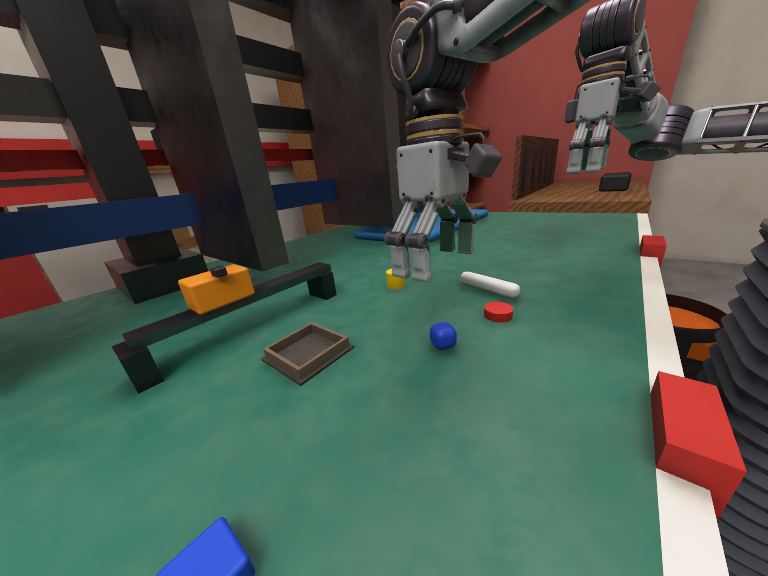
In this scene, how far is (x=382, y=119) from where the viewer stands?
862mm

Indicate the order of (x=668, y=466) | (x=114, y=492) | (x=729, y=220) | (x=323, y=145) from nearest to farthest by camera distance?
(x=668, y=466), (x=114, y=492), (x=323, y=145), (x=729, y=220)

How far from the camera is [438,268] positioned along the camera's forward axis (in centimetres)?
72.6

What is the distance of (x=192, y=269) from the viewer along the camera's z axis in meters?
0.77

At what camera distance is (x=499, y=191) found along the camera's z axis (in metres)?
3.63

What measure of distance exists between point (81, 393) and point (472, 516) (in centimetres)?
52.0

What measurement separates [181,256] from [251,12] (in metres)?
3.94

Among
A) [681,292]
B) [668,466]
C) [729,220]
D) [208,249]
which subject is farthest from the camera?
[729,220]

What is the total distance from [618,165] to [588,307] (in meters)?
3.38

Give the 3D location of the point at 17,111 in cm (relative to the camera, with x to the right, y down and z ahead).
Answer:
(-72.7, -35.0, 54.9)

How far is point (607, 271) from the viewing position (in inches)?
23.92

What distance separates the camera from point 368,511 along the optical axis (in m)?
0.22

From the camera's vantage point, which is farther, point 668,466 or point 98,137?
point 98,137

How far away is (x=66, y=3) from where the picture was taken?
1.815 ft

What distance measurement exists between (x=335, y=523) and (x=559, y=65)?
4053 mm

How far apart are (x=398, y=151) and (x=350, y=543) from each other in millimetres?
360

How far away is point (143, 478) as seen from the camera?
0.26m

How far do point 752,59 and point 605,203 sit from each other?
221.4cm

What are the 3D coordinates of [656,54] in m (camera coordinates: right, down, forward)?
(2.397, -2.054, 2.433)

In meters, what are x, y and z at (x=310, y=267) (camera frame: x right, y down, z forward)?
(-0.159, -0.044, 0.599)

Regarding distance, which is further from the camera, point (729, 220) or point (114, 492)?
point (729, 220)

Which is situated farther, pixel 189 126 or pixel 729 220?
pixel 729 220

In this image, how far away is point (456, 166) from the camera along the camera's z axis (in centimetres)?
32.0
